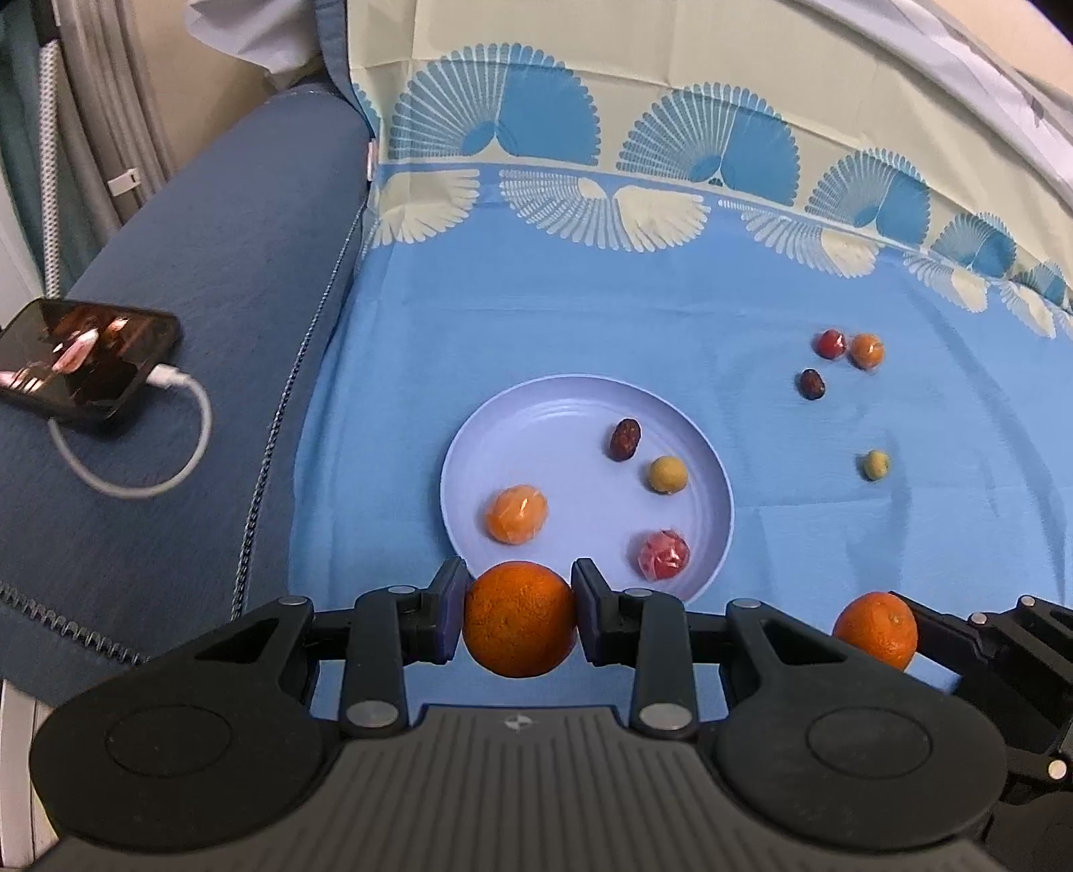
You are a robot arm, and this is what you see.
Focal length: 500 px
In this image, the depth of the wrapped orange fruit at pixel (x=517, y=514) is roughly 12.0 inches.
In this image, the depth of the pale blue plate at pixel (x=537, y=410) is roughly 14.7 inches.
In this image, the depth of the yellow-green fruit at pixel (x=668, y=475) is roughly 13.2 inches.
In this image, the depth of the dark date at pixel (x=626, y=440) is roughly 13.8 inches.
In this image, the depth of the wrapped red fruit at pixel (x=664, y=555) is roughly 11.5 inches.
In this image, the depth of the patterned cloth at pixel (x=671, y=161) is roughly 22.0 inches.
